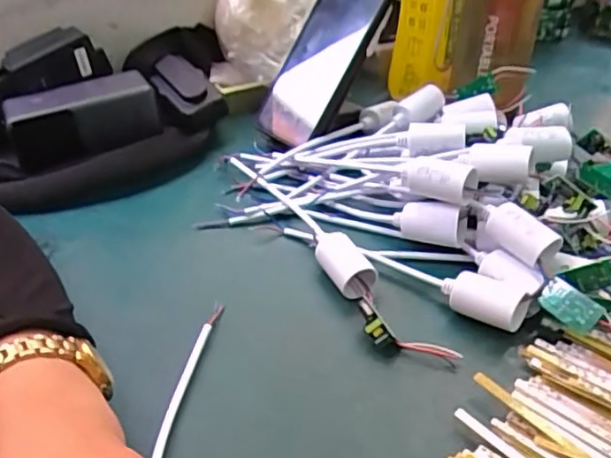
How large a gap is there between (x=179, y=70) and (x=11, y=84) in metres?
0.15

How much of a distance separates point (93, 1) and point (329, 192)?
31.2 centimetres

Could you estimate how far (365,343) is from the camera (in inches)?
15.79

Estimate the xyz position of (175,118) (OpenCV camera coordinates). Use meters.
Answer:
(-0.125, -0.106, 0.586)

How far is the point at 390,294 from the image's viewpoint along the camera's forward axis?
0.45 m

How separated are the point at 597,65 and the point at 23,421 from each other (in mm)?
767

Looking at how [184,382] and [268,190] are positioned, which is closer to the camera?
[184,382]

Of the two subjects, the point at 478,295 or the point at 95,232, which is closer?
the point at 478,295

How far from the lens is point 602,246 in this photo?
440 mm

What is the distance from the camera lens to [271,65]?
61.4 cm

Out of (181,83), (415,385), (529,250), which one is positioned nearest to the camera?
(415,385)

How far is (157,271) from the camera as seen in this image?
1.534ft

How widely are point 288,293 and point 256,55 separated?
28.4 cm

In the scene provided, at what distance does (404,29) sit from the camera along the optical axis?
62.6cm

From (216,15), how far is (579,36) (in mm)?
498

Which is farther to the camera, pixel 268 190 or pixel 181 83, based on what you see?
pixel 181 83

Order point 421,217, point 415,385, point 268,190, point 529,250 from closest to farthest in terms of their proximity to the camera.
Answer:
point 415,385, point 529,250, point 421,217, point 268,190

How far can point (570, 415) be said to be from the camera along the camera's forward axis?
34.8 centimetres

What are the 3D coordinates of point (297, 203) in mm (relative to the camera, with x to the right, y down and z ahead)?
(-7, -21, 504)

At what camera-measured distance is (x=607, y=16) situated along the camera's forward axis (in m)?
0.82

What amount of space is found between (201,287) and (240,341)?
0.06m

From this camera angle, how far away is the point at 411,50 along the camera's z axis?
2.080 feet

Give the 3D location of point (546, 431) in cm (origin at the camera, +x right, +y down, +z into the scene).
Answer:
(13.2, 11.1, 34.2)
